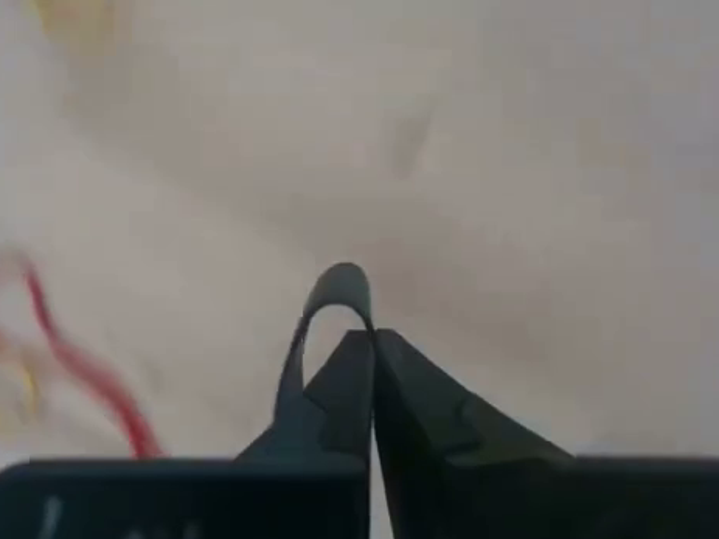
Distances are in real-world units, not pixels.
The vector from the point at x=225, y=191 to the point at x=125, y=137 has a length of 4.4 cm.
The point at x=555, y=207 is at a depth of 17.2 cm.
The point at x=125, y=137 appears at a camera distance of 18.2 cm.
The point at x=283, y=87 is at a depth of 17.7 cm.
